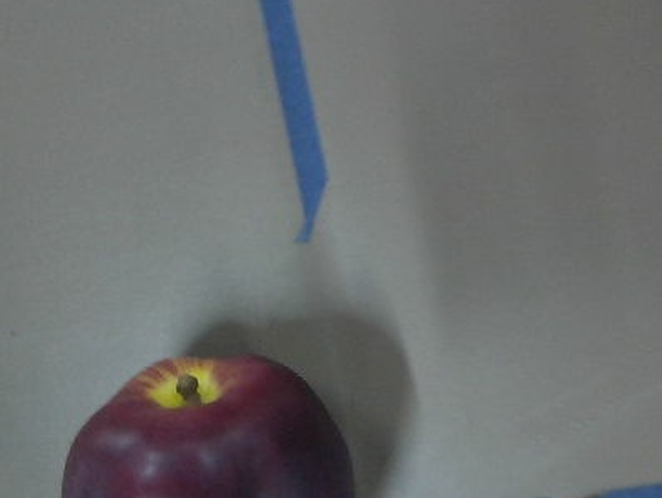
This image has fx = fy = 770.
So how far away from us is pixel (193, 397) in this picture? Use m. Tell me briefly.
0.225m from the camera.
pixel (260, 169) further than 0.2m from cam
yes
For pixel (50, 497) and pixel (579, 32), which is farther from the camera? Tell me briefly.
It would be pixel (50, 497).
Estimate how far from the lens pixel (406, 418) is. Use m. Tell me briefly.
Depth: 0.249m.
how far away is pixel (406, 418) from pixel (579, 32)
Use m. Tell me briefly.
My estimate is 0.131m.
What is the true 3D distance from pixel (260, 169) to pixel (193, 397)? Use m. Tell me briefly.
Around 0.076m, point to point.
Pixel (544, 262) — depth? Use m. Tell me briefly.
I'd estimate 0.238m.
